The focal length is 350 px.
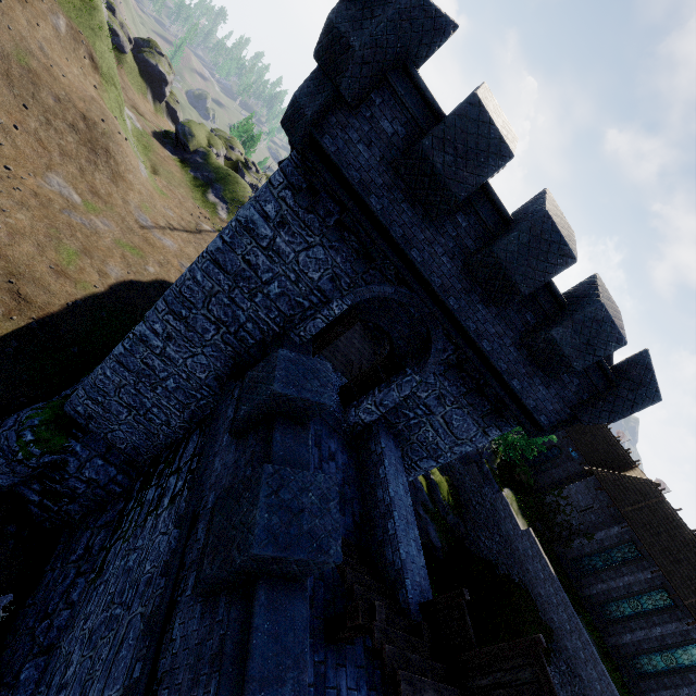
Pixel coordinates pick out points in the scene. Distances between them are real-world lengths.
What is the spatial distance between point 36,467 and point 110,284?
11139mm

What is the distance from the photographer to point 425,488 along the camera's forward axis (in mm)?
28500

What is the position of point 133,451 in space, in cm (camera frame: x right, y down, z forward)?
(-789, 381, 1278)

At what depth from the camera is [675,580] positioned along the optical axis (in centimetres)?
2422

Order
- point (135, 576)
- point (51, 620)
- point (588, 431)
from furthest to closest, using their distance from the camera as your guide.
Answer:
1. point (588, 431)
2. point (51, 620)
3. point (135, 576)

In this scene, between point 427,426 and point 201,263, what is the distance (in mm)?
8100

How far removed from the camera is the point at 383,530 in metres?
8.70

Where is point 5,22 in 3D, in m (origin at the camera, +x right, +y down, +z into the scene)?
(-20.79, -19.80, 21.16)

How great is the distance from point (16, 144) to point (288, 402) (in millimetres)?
24576

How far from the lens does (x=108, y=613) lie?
332 inches

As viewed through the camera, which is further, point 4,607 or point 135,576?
point 4,607

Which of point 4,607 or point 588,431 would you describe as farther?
point 588,431

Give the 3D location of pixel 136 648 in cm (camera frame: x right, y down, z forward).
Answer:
(-418, 594, 688)

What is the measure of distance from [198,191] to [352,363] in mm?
31951

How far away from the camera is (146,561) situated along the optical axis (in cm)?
863

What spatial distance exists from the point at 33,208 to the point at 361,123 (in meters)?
20.6

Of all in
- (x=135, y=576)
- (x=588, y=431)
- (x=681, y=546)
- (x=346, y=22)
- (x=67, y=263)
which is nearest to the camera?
(x=346, y=22)

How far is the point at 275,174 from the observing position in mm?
8117

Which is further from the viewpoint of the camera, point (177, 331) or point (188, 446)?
point (188, 446)

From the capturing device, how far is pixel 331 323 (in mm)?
10867

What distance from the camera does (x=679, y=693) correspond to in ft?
73.0

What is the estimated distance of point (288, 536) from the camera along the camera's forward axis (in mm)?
4957

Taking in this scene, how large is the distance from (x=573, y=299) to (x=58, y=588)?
54.7 feet
